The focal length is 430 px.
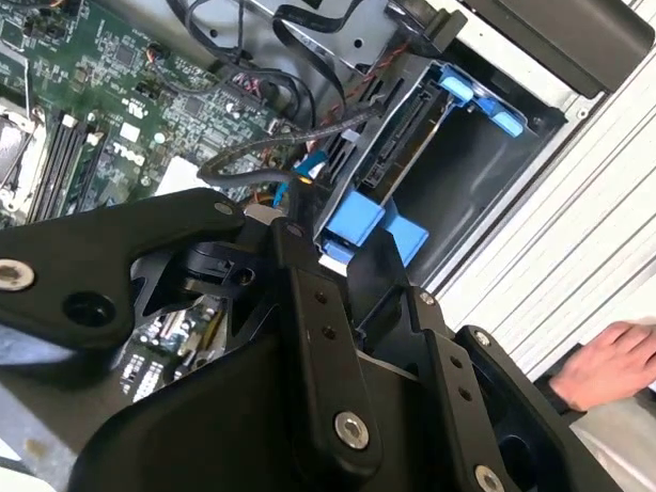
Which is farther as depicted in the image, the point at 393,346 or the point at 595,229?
the point at 595,229

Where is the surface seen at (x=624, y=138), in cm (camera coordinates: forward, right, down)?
(36.0, 25.3, -9.2)

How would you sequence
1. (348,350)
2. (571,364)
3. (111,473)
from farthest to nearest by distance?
(571,364), (348,350), (111,473)

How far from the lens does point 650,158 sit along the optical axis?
367 mm

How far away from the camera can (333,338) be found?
3.28 inches

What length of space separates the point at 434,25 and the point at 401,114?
68 mm

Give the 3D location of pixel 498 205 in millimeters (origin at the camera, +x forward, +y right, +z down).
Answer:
(215, 86, -21)

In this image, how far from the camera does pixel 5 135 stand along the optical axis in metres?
0.336

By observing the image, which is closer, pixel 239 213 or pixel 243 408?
pixel 243 408

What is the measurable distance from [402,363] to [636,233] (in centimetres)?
40.8

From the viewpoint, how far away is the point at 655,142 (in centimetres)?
36.0

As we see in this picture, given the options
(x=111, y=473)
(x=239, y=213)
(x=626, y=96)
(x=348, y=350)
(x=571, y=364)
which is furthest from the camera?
(x=571, y=364)

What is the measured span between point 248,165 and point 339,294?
0.905 ft

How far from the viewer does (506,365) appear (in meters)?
0.111

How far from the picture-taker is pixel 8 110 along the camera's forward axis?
12.73 inches

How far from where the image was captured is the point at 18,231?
0.072 metres

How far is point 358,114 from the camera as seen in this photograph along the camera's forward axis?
22.7 centimetres

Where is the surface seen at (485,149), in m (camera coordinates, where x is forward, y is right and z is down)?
(0.255, 0.095, -0.058)

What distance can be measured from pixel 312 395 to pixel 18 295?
0.047 m

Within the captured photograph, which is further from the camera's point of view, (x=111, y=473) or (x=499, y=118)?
(x=499, y=118)

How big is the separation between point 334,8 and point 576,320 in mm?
407

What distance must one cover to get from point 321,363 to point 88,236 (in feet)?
0.164

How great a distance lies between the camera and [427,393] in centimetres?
8.9
